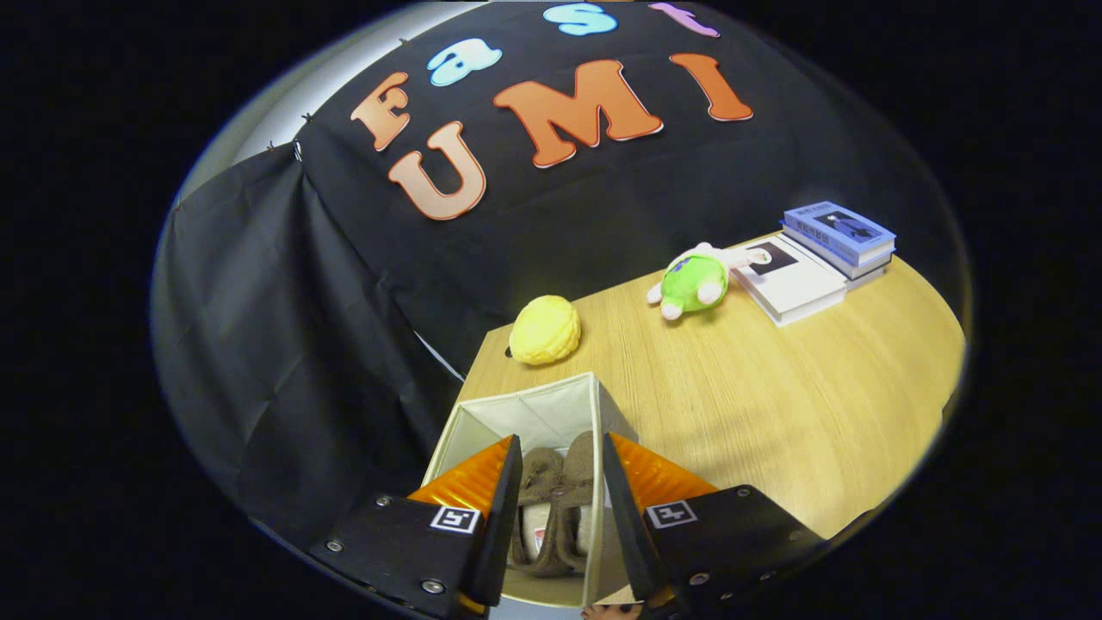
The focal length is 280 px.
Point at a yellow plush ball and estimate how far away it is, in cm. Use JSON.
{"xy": [543, 330], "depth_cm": 55.3}
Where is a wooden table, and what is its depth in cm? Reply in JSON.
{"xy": [775, 406], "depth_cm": 27.6}
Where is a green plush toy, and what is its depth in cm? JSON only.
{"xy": [692, 282], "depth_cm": 43.8}
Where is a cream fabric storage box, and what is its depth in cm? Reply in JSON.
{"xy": [551, 393], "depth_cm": 28.2}
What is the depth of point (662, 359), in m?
0.461
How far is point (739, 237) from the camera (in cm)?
66.9
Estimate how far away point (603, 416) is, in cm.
24.2
